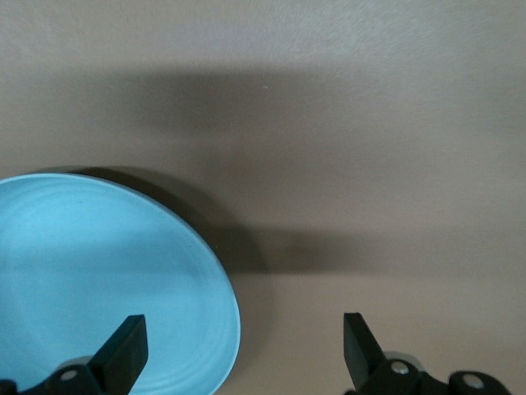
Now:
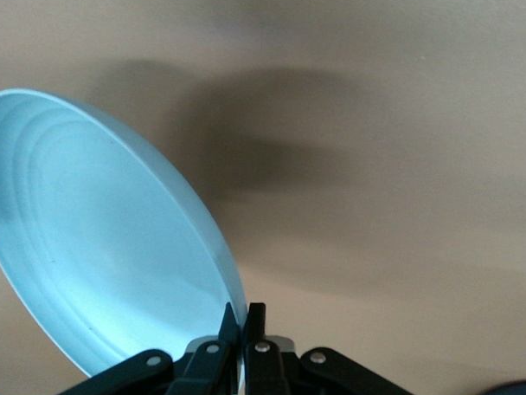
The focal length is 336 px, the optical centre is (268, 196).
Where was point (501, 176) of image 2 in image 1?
[373, 207]
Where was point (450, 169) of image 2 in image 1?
[321, 206]
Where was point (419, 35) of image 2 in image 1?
[254, 66]
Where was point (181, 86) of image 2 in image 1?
[5, 140]
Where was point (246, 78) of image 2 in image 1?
[80, 125]
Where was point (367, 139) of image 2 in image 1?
[227, 181]
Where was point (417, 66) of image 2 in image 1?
[260, 97]
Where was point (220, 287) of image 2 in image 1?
moved
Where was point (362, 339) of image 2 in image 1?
out of view
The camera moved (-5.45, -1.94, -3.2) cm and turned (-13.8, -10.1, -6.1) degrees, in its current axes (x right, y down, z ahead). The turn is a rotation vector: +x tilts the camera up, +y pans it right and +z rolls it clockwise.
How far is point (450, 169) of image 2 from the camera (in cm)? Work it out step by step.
Same point in image 1: (321, 206)
Lens distortion: small
Without the rotation = (321, 206) rotated by (13.8, 10.1, 6.1) degrees = (389, 132)
Disparity in x = 389 - 450 = -61 px
Pixels from centre = 389 - 268 = 121 px
Depth = (focal length * move right - pixels from centre * move ahead) / disparity = (336 * (-5.45) - 121 * (-3.2)) / (-61) = (-1831.2 - (-387.2)) / (-61) = -1444 / (-61) = 23.7 cm
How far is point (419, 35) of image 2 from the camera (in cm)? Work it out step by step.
Same point in image 1: (254, 66)
Lens distortion: small
Without the rotation = (254, 66) rotated by (13.8, 10.1, 6.1) degrees = (337, -39)
Disparity in x = 337 - 419 = -82 px
Pixels from centre = 337 - 268 = 69 px
Depth = (focal length * move right - pixels from centre * move ahead) / disparity = (336 * (-5.45) - 69 * (-3.2)) / (-82) = (-1831.2 - (-220.8)) / (-82) = -1610.4 / (-82) = 19.6 cm
